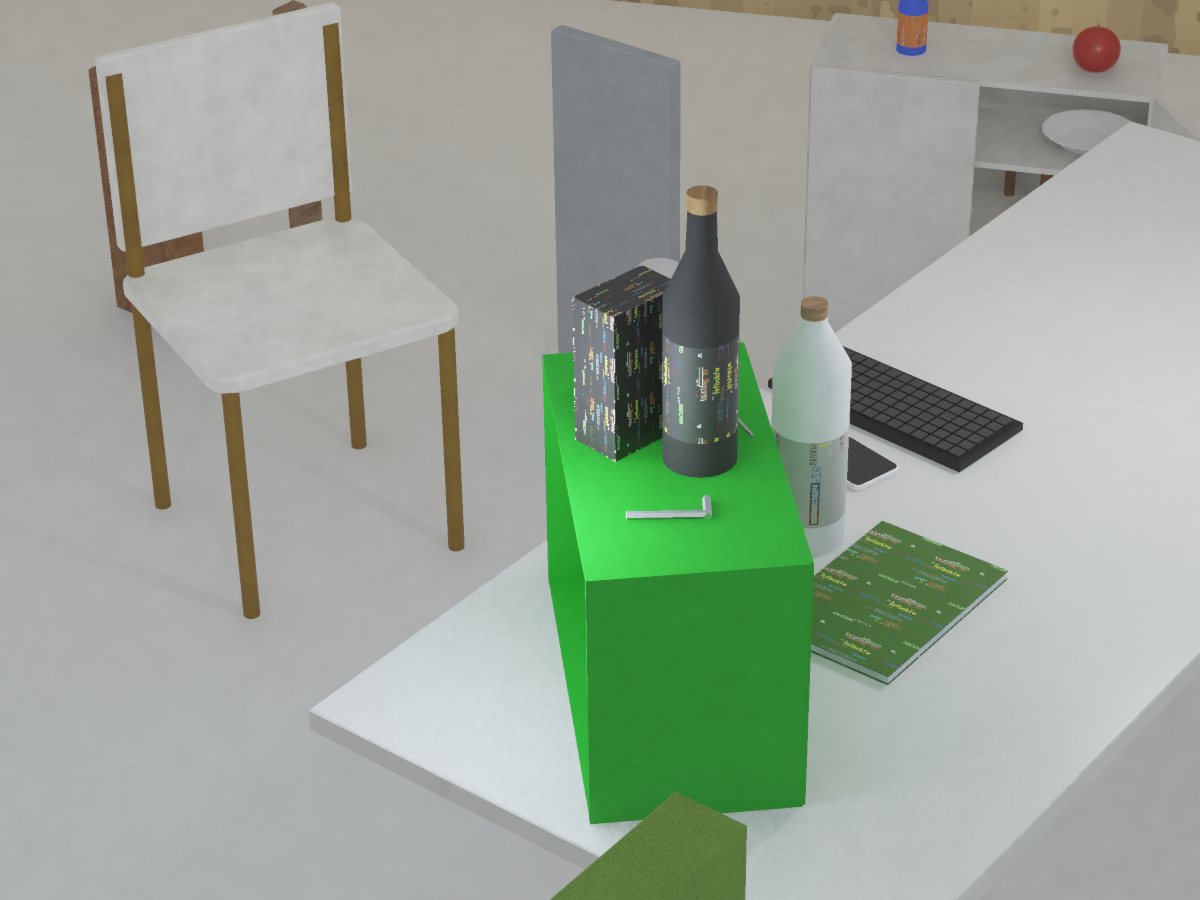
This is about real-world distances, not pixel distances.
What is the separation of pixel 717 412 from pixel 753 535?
0.442ft

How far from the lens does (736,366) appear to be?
2.709m

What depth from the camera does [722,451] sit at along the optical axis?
9.000 ft

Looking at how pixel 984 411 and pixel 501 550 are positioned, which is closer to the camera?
pixel 984 411

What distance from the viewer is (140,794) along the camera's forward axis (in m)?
4.121

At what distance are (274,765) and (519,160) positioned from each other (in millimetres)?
2092

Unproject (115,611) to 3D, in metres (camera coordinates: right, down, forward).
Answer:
(-0.800, 0.267, 4.522)

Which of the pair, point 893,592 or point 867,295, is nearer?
point 893,592

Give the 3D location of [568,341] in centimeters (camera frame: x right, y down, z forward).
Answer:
(-5.9, -20.2, 508.8)

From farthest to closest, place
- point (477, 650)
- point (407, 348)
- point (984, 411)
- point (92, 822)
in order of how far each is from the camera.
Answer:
point (407, 348) → point (92, 822) → point (984, 411) → point (477, 650)

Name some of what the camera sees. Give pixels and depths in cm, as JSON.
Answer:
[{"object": "keyboard", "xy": [923, 415], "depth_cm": 338.4}, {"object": "bottle", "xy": [814, 423], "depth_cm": 306.0}]

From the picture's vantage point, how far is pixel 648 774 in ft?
8.971

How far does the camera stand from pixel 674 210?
15.727 feet

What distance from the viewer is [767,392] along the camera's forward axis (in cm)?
346.8

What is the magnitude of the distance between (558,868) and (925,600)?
109.3 centimetres

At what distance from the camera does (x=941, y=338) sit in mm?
3578

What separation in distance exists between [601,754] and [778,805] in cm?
19.8

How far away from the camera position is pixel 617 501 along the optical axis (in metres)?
2.717
